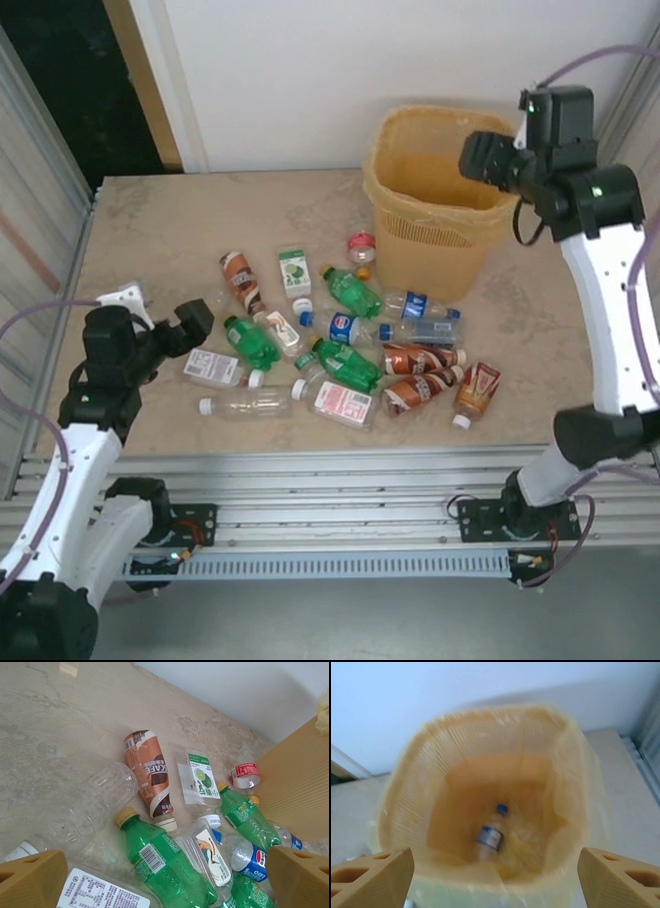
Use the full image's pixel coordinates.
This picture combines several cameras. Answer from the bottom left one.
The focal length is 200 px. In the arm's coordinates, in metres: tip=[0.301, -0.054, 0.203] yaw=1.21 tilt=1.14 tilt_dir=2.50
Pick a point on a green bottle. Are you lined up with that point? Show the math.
Green bottle: pixel (169, 867)
Spot straight below the gripper: (87, 889)
Error right in the image ≈ 0.081 m
Error up in the image ≈ 0.026 m
Image right, in the arm's axes = (cos(yaw), sin(yaw)) = (cos(1.21), sin(1.21)) = (0.353, 0.936)
Image up, in the arm's axes = (-sin(yaw), cos(yaw)) = (-0.936, 0.353)
Move = error right × image right + error up × image up = 0.081 × (0.353, 0.936) + 0.026 × (-0.936, 0.353) = (0.004, 0.085) m
New position = tip + move = (0.301, -0.054) + (0.004, 0.085) = (0.305, 0.031) m
Distance to move = √(0.004² + 0.085²) = 0.085 m
Lined up (within 0.02 m)? 0.085 ≥ 0.02, so no
